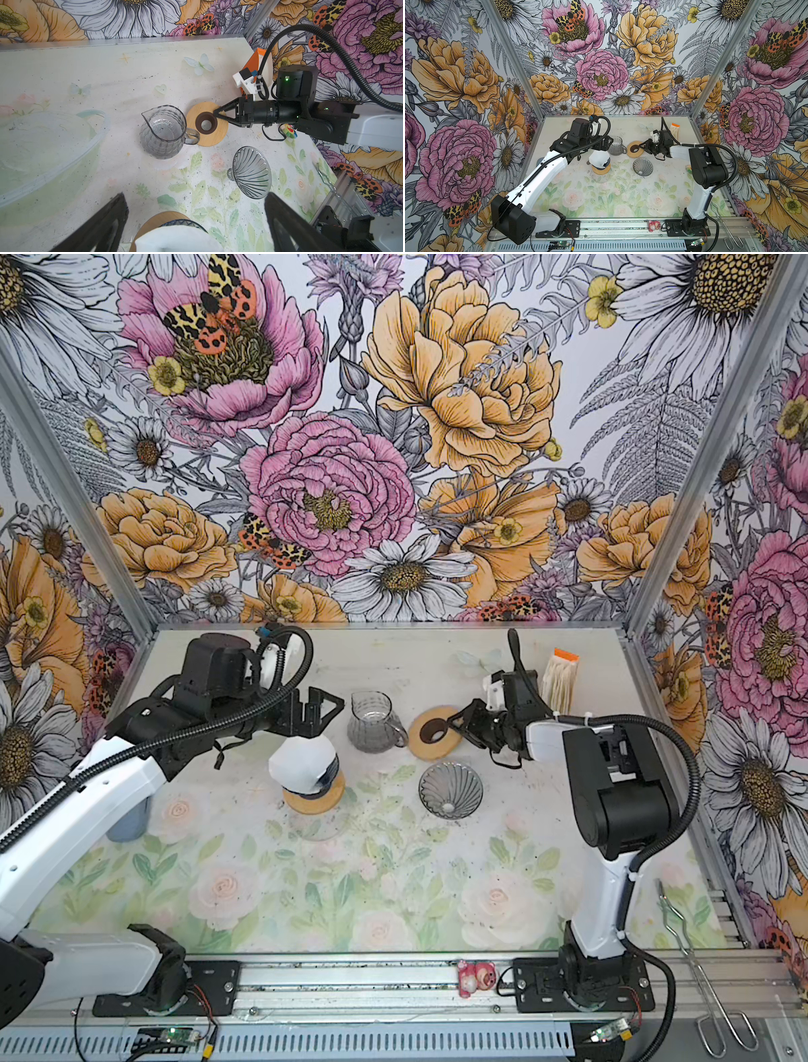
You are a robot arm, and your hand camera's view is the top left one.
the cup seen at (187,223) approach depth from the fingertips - 2.7 cm
